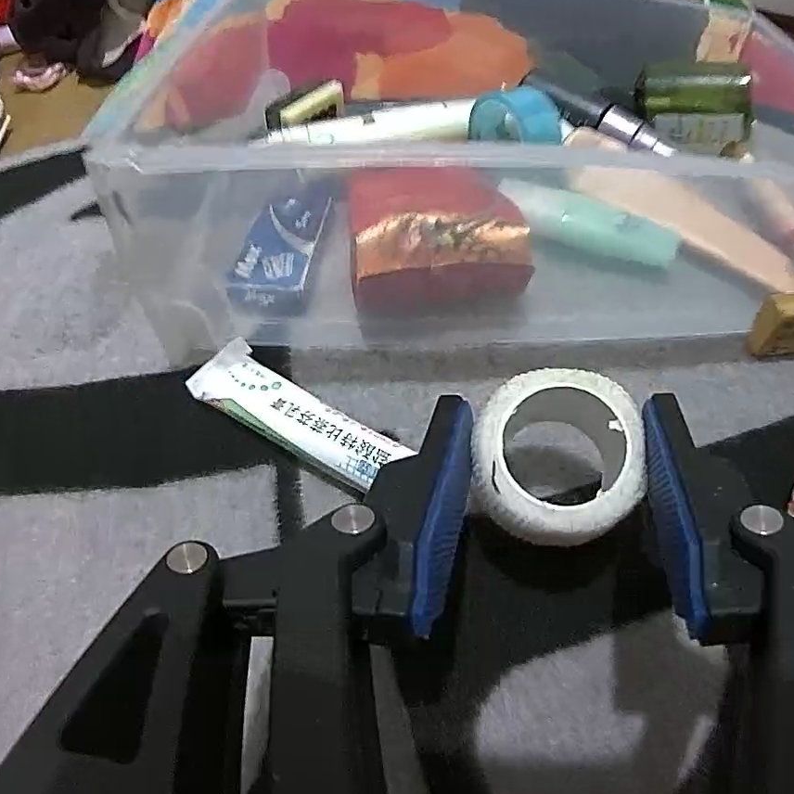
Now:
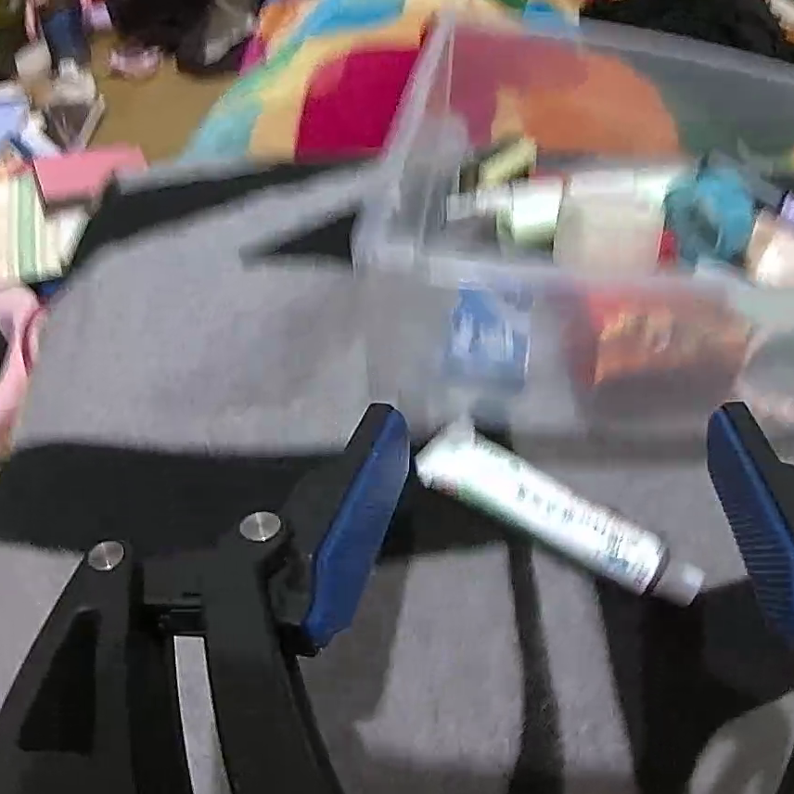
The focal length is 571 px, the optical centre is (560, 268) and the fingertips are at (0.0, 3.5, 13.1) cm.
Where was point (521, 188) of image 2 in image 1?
[320, 123]
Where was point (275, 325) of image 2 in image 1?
[89, 275]
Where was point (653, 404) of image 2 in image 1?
[441, 318]
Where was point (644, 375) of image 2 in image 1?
[406, 273]
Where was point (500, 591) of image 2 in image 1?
[264, 512]
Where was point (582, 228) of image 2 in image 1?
[367, 142]
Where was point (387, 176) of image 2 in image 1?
[136, 89]
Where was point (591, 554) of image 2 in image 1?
[340, 465]
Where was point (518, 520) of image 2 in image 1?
[279, 438]
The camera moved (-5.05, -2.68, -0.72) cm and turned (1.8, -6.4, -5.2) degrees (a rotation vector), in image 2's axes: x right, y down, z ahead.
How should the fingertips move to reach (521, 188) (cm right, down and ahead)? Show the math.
Same point in image 1: (320, 123)
Lens distortion: too large to triangulate
Depth by eye ≈ 22.2 cm
Right of the camera = (x − centre x) × depth / focal length = (521 − 560) × 22.2 / 571 = -1.5 cm
Down from the camera = (y − centre y) × depth / focal length = (188 − 268) × 22.2 / 571 = -3.1 cm
Offset = (right, down, depth) − fingertips = (-1.5, -3.1, 22.2) − (0.0, 3.5, 13.1) = (-1.5, -6.6, 9.1) cm
If I closed now, would that point be between the fingertips? no
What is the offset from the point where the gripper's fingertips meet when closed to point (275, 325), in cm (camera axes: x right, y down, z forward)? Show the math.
Same point in image 1: (89, 275)
Lens distortion: too large to triangulate
Depth by eye ≈ 17.3 cm
Right of the camera ≈ -9.5 cm
Down from the camera ≈ 1.9 cm
Offset = (right, down, depth) − fingertips = (-9.5, 1.9, 17.3) − (0.0, 3.5, 13.1) = (-9.5, -1.6, 4.2) cm
If I closed now, would that point be between the fingertips? no
